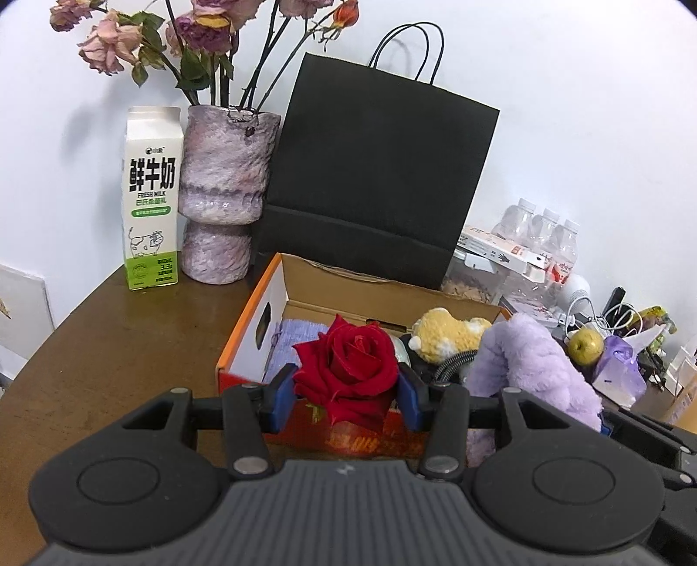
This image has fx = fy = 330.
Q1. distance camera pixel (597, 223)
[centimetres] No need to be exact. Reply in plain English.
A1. About 52 centimeters.

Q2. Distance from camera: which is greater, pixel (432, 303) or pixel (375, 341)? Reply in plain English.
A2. Pixel (432, 303), I'd say.

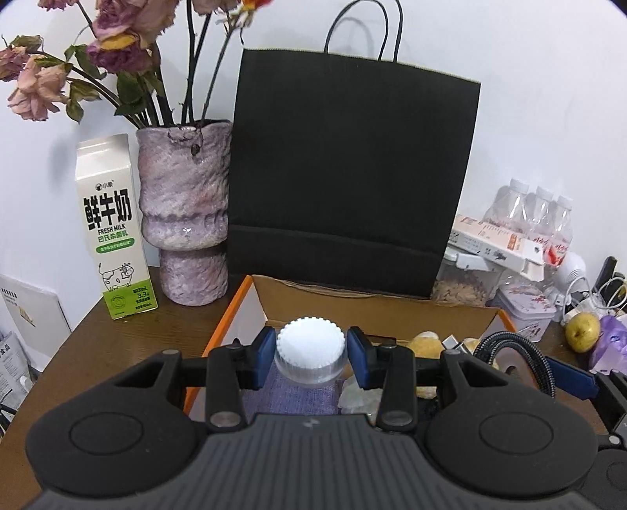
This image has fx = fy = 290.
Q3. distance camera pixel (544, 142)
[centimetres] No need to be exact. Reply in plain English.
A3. About 34 centimeters.

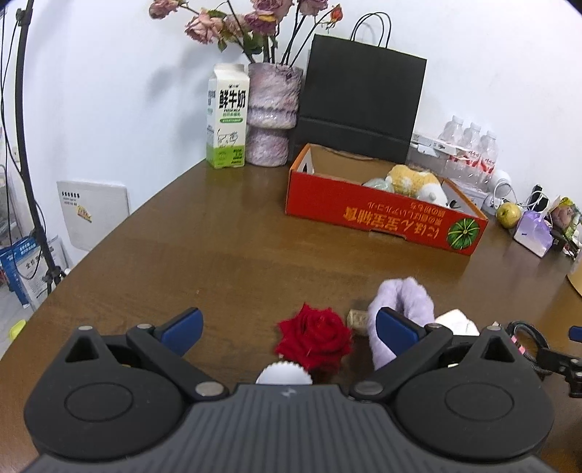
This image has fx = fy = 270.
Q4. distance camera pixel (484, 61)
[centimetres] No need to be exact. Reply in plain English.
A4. About 47 centimeters.

